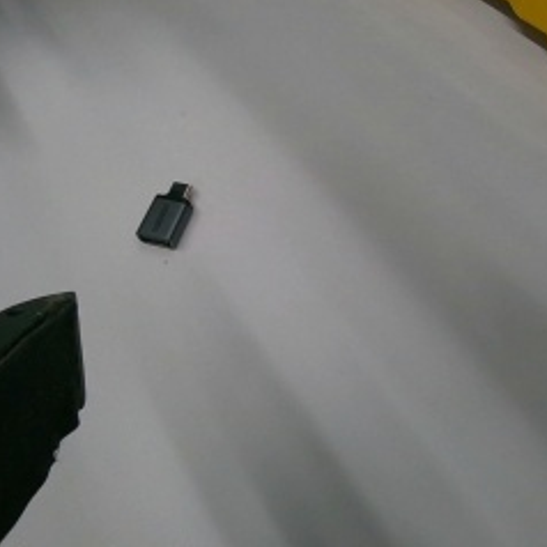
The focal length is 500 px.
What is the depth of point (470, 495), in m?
0.137
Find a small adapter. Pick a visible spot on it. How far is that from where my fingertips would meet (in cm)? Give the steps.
Where the fingertips would meet: at (314, 300), depth ≈ 11.2 cm
Small adapter: at (168, 212), depth ≈ 18.3 cm
Ahead = object depth - fingertip depth = 18.3 - 11.2 = 7.1 cm
Right of the fingertips ≈ -4.8 cm
Down from the fingertips ≈ -2.8 cm
Distance = sqrt(ahead^2 + right^2 + down^2) = sqrt(7.1^2 + (-4.8)^2 + (-2.8)^2) = 9.0 cm
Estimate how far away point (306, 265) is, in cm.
17.6
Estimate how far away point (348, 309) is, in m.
0.167
